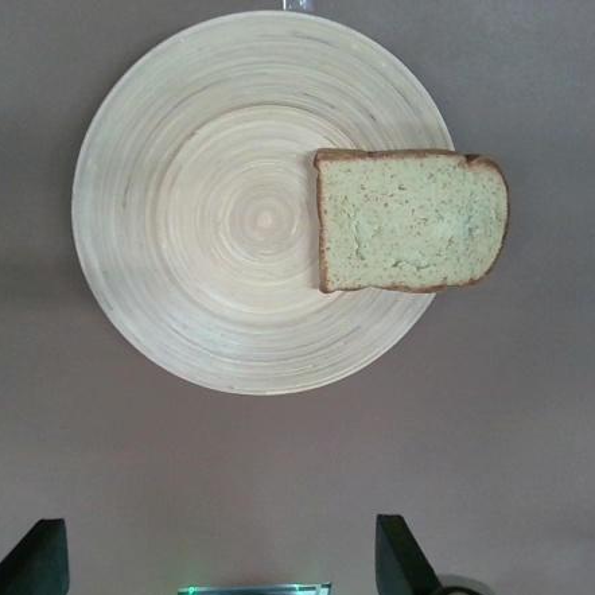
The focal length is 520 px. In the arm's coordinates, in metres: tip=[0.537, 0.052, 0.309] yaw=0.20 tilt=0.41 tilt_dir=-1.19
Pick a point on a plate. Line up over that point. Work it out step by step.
Plate: at (197, 222)
Going straight down, the gripper lands at: (213, 231)
Offset right in the image ≈ -0.014 m
Offset up in the image ≈ 0.009 m
Image right, in the arm's axes = (cos(yaw), sin(yaw)) = (cos(0.20), sin(0.20)) = (0.980, 0.199)
Image up, in the arm's axes = (-sin(yaw), cos(yaw)) = (-0.199, 0.980)
Move = offset right × image right + offset up × image up = -0.014 × (0.980, 0.199) + 0.009 × (-0.199, 0.980) = (-0.016, 0.006) m
New position = tip + move = (0.537, 0.052) + (-0.016, 0.006) = (0.521, 0.058) m
Length of the move = √((-0.016)² + 0.006²) = 0.017 m
Lined up before moving (within 0.02 m)? 0.017 < 0.02, so yes
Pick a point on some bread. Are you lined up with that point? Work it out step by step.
Bread: at (412, 221)
Going straight down, the gripper lands at: (213, 231)
Offset right in the image ≈ 0.154 m
Offset up in the image ≈ 0.014 m
Image right, in the arm's axes = (cos(yaw), sin(yaw)) = (cos(0.20), sin(0.20)) = (0.980, 0.199)
Image up, in the arm's axes = (-sin(yaw), cos(yaw)) = (-0.199, 0.980)
Move = offset right × image right + offset up × image up = 0.154 × (0.980, 0.199) + 0.014 × (-0.199, 0.980) = (0.148, 0.044) m
New position = tip + move = (0.537, 0.052) + (0.148, 0.044) = (0.685, 0.096) m
Length of the move = √(0.148² + 0.044²) = 0.154 m
Lined up (within 0.02 m)? 0.154 ≥ 0.02, so no
